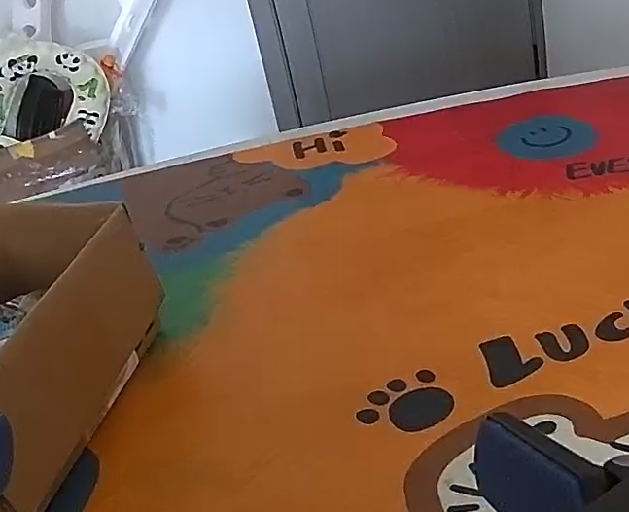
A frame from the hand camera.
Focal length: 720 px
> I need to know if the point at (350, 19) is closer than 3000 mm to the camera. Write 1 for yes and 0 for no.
1
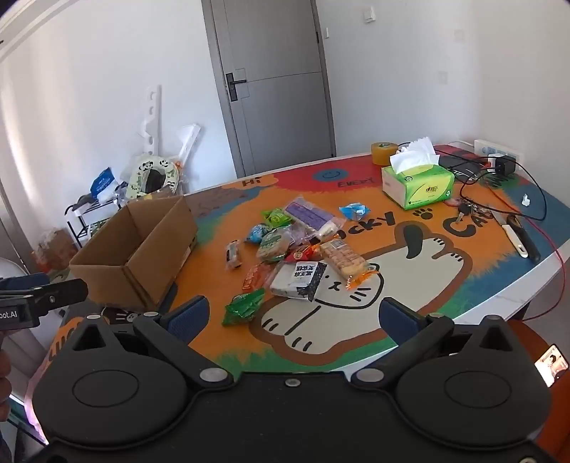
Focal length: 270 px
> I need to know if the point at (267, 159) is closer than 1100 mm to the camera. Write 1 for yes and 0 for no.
0
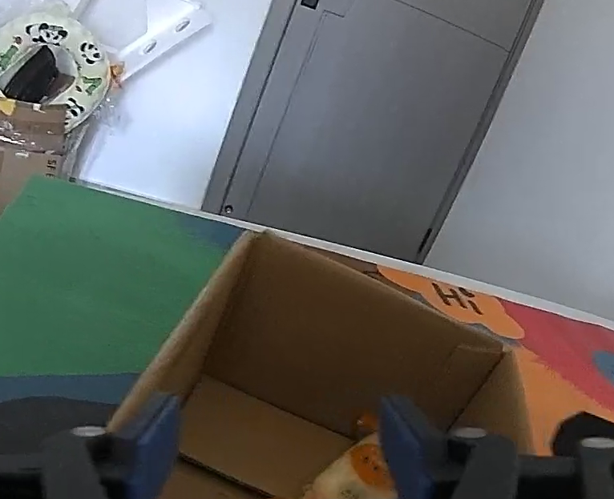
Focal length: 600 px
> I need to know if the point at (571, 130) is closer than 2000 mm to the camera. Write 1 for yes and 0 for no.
1
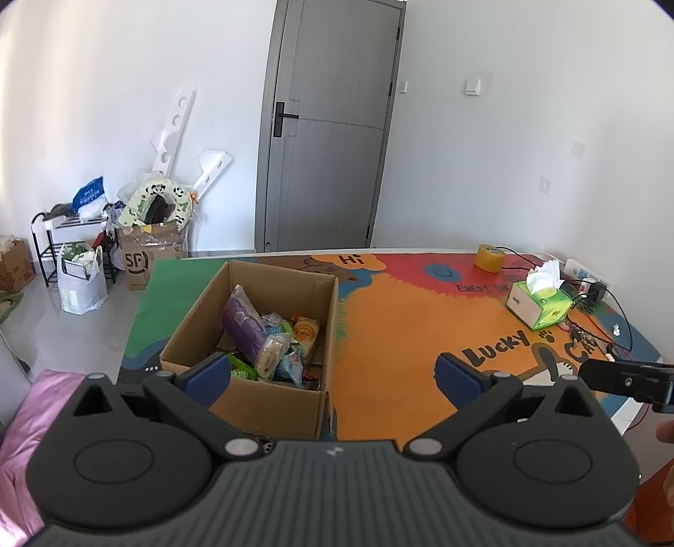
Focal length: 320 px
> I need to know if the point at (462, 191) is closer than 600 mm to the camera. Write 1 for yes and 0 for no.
0
